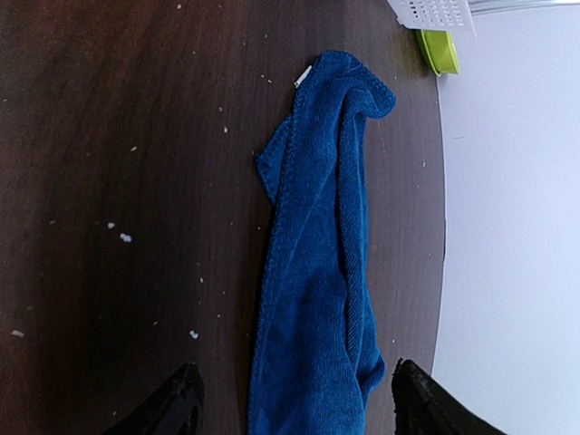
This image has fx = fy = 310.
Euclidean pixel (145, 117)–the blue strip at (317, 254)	0.116 m
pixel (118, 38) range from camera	0.089 m
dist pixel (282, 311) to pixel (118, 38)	0.149 m
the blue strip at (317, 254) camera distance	0.174 m
